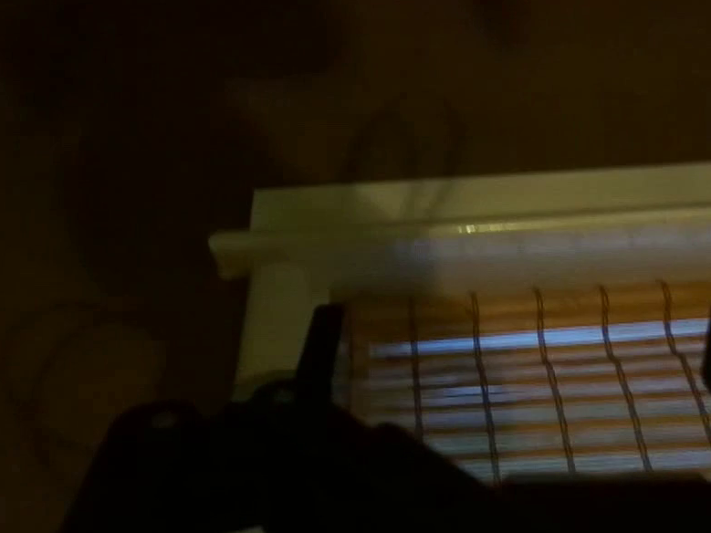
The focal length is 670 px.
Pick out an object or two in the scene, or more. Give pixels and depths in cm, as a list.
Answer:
- blinds [573, 373]: 49.4 cm

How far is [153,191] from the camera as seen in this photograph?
590 mm

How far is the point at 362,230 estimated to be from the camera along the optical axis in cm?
49.2

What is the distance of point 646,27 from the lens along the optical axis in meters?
0.652

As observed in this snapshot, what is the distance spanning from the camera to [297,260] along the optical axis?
19.67 inches

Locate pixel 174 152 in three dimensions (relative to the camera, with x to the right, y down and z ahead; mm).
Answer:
(-162, -103, 614)

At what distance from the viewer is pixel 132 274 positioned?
0.544 meters

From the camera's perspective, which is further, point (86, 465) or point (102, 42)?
point (102, 42)

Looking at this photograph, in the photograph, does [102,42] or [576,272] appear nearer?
[576,272]

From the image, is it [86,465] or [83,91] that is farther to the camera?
[83,91]

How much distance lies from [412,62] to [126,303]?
35.1 cm

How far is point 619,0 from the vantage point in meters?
0.683

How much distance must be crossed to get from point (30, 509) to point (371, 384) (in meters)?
0.238

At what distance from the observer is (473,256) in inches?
19.86

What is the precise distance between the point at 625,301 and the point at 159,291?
0.367 meters

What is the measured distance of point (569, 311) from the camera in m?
0.524

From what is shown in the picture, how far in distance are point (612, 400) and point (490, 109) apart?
28.1 cm

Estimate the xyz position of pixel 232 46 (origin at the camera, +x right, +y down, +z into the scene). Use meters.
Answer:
(-0.126, -0.228, 0.696)
